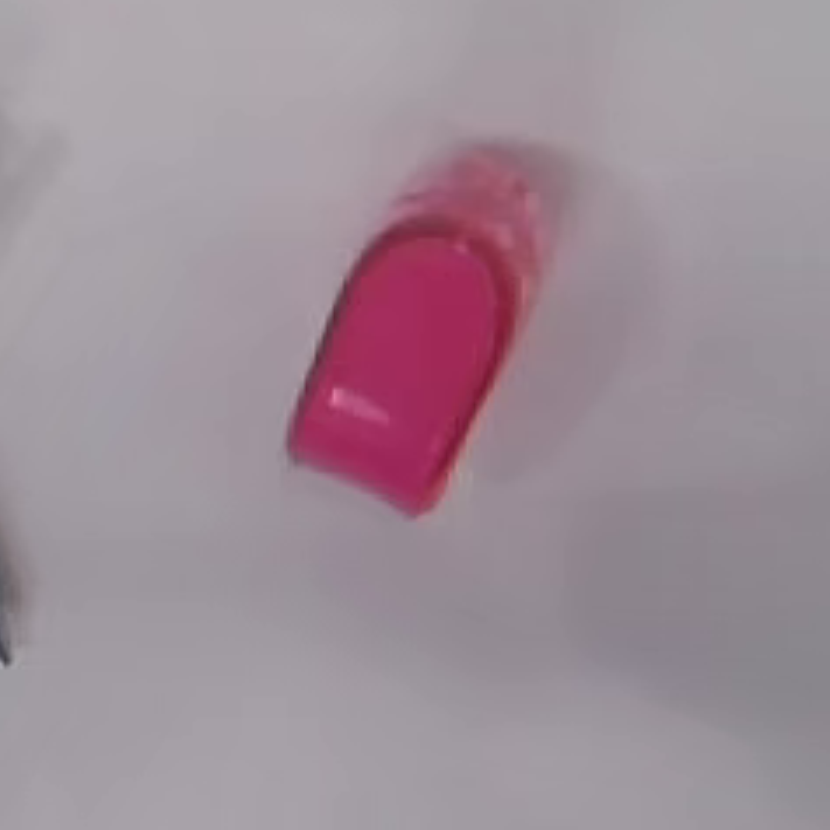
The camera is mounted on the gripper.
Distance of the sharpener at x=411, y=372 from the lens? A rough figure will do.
Around 182 mm.

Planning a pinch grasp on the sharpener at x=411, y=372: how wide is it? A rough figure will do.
Around 20 mm.

